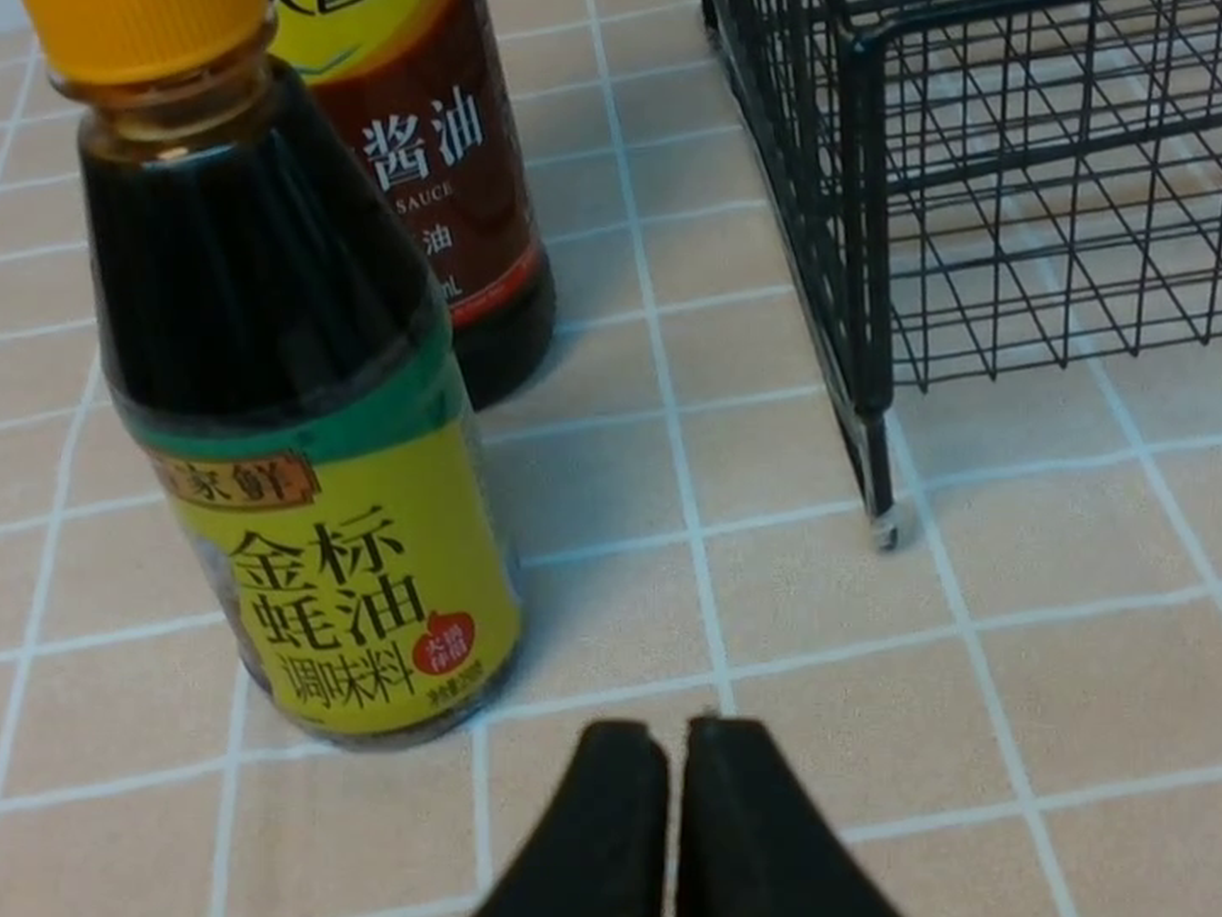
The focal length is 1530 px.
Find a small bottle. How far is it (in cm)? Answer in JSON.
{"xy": [279, 399], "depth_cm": 23.3}
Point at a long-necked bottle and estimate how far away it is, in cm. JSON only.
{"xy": [397, 75], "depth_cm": 30.2}
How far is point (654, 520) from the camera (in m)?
0.334
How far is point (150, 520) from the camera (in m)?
0.354
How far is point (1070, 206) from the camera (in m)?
0.401
